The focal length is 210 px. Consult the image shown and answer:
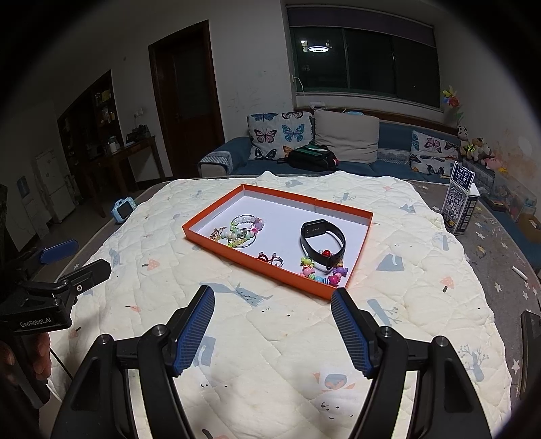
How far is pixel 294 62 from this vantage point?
1930 mm

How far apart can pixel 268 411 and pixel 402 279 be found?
236 millimetres

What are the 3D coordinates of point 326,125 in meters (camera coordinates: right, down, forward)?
(0.490, -0.978, 1.645)

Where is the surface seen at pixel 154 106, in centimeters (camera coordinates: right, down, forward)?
(-146.6, -159.3, 192.7)

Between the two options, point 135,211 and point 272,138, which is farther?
point 272,138

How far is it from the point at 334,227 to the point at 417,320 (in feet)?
0.650

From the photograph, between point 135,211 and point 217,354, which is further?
point 135,211

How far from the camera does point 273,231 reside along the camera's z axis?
37.1cm

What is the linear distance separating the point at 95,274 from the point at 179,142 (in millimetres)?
2706

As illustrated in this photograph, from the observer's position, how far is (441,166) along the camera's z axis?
4.521 feet

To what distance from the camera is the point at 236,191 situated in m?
0.468

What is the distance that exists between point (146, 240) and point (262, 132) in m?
1.670

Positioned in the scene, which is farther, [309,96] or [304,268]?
[309,96]

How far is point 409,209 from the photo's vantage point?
1.237ft

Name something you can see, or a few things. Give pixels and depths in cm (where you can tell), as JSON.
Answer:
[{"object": "orange tray", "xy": [272, 271], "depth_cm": 27.3}, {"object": "blue-and-white carton", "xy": [461, 206]}, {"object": "black wristband", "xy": [322, 240], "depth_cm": 33.8}]

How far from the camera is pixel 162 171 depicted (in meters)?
2.482

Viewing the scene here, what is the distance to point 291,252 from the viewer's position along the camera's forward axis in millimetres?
323

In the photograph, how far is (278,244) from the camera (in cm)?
34.1
